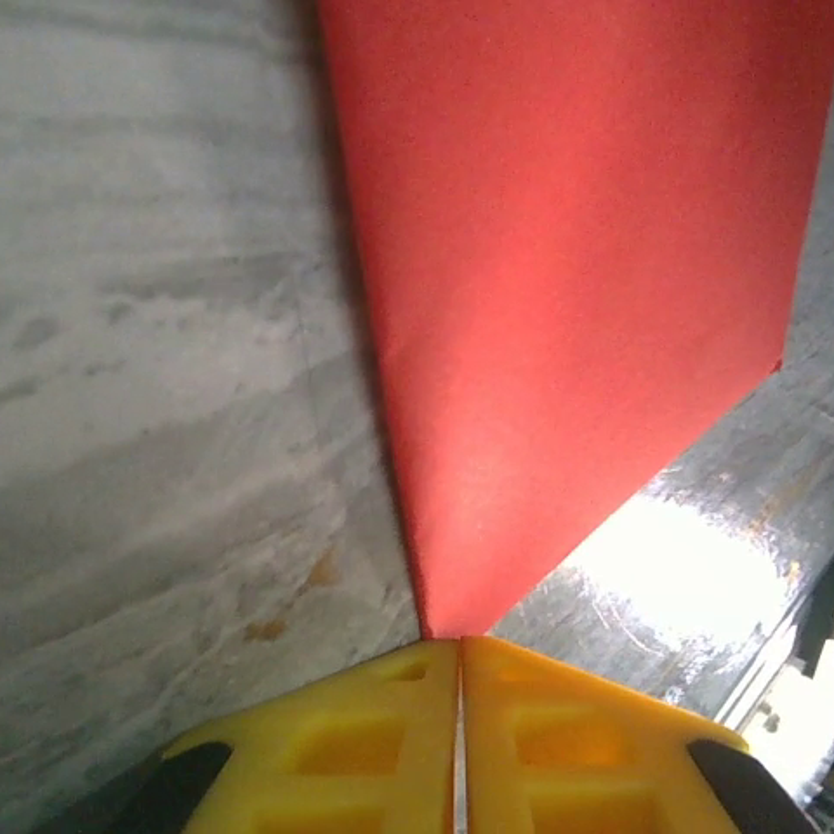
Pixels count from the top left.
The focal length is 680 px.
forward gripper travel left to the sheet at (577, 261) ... 1.6cm
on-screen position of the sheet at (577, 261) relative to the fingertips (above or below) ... Above
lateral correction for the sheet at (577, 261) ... Right
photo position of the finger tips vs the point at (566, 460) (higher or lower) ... Lower
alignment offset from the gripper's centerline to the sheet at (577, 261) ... 1.5cm right, 5.3cm up
